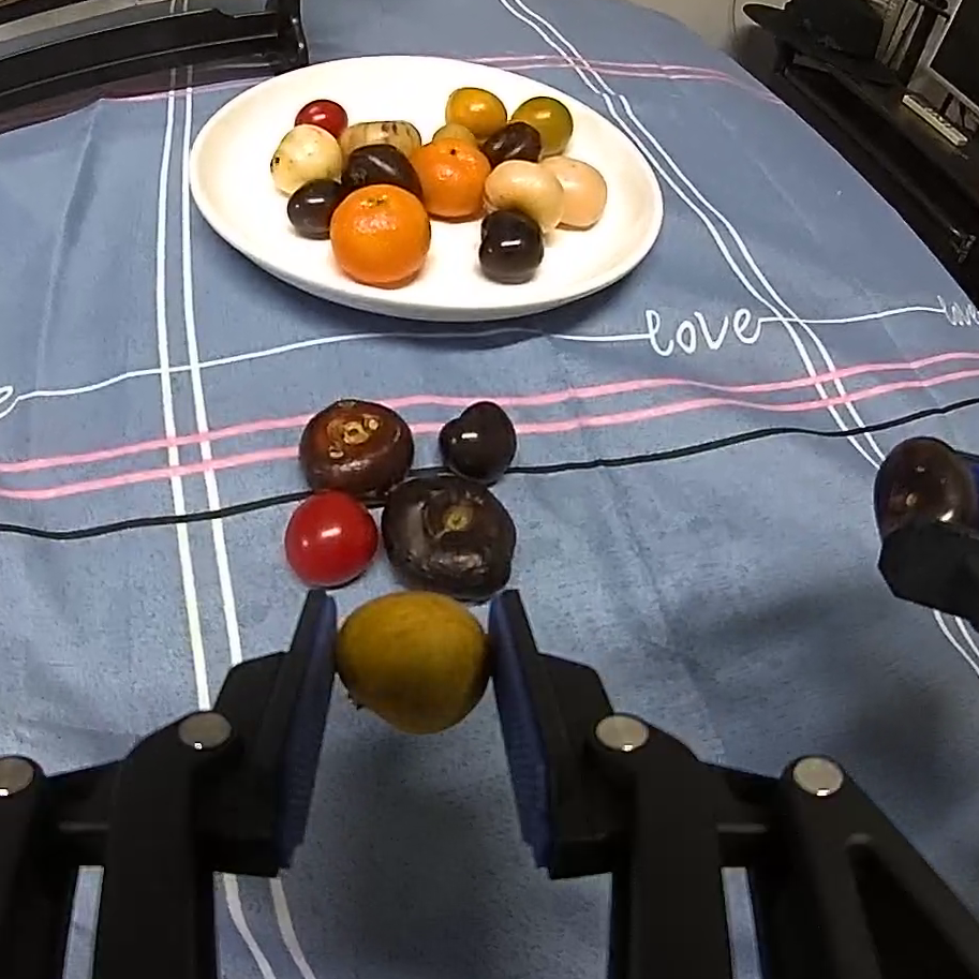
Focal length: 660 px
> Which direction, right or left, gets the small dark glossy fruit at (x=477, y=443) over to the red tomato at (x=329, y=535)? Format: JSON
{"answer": "left"}
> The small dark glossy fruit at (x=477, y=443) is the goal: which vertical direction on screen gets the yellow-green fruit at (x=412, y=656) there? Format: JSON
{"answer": "up"}
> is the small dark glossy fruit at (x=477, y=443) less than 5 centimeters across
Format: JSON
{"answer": true}
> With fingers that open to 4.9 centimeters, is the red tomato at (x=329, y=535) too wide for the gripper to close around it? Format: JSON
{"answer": false}
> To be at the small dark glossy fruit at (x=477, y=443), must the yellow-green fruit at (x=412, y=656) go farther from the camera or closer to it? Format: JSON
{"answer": "farther"}
